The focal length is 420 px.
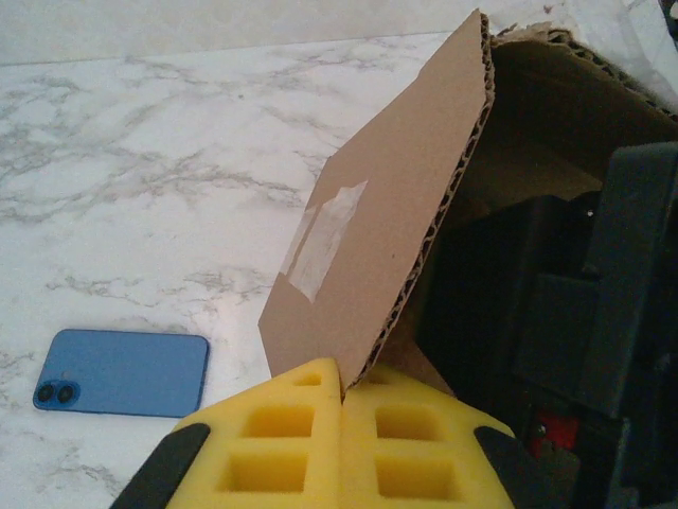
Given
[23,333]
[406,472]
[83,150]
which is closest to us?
[406,472]

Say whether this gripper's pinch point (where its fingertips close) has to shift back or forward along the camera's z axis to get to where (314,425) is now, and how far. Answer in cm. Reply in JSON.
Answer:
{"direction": "back", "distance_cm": 3.1}

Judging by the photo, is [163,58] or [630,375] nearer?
[630,375]

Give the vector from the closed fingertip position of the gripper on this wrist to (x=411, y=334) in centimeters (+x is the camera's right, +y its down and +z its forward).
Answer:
(2.4, -0.2, 4.4)

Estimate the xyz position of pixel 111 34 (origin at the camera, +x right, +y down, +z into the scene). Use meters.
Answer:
(-0.288, -0.278, 0.523)

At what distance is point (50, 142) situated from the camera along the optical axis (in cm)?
49.3

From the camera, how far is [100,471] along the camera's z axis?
1.108ft

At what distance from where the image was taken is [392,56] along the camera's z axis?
21.19 inches

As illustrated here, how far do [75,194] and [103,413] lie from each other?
0.806ft

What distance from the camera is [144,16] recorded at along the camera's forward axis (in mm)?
505

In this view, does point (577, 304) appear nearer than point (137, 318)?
Yes

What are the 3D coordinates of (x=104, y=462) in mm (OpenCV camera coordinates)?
(-194, 174, 340)

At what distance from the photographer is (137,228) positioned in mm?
437

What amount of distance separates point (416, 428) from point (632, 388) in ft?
0.11

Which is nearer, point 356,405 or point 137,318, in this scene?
point 356,405

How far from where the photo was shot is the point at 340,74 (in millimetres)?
527

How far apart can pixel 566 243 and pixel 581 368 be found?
4.3cm

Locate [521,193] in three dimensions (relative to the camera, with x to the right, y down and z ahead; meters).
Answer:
(0.075, -0.024, 0.168)

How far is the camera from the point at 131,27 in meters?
0.52

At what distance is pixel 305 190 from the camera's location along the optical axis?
45.1cm

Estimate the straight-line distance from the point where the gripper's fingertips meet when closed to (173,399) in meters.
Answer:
0.31

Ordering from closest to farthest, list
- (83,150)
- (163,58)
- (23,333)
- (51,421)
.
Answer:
(51,421) → (23,333) → (83,150) → (163,58)

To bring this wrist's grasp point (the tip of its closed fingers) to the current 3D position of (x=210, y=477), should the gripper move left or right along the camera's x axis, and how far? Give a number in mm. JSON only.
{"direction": "left", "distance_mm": 17}

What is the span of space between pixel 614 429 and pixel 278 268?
0.36m

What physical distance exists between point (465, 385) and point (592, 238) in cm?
5.5

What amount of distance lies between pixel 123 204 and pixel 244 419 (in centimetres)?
45.0

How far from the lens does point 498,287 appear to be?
0.349 feet
